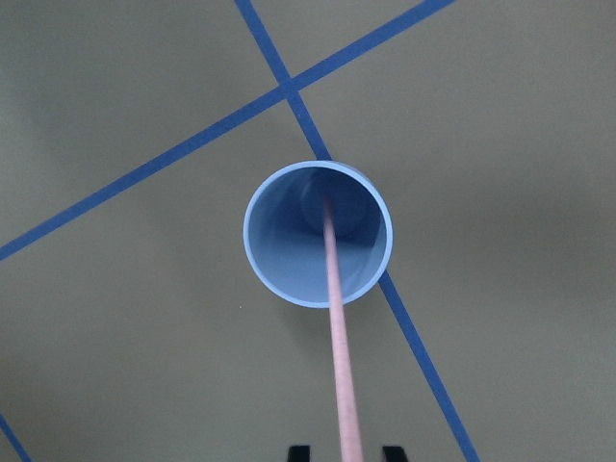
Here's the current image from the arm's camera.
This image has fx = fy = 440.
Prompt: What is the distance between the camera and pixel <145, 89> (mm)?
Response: ~336 millimeters

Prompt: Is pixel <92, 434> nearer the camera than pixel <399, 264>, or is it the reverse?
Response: pixel <399, 264>

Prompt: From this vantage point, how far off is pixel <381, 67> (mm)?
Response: ~307 millimeters

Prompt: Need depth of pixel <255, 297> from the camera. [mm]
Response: ~359 millimeters

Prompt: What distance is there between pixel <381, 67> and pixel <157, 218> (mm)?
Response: ~206 millimeters

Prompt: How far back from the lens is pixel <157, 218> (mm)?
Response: ~358 millimeters

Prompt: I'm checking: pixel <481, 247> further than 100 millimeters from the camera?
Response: yes

